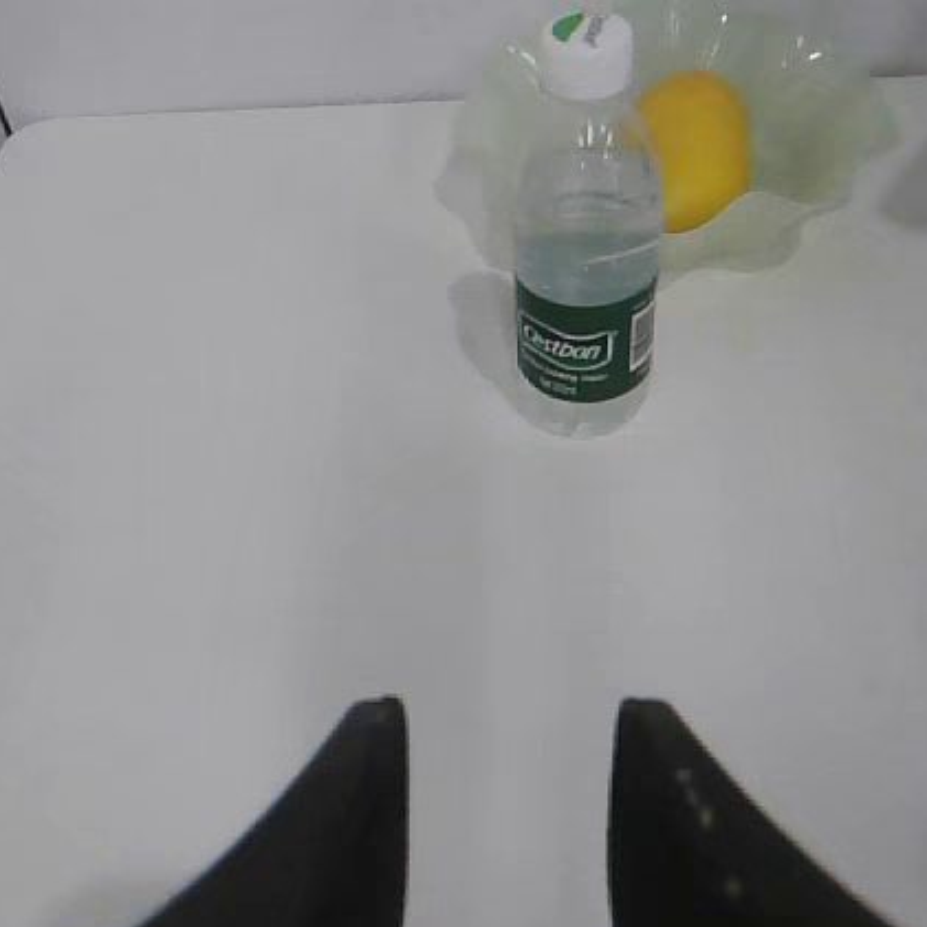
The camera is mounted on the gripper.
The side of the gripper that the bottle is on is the right.
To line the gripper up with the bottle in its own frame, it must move 2 cm up.
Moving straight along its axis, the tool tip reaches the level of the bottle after 30 cm.
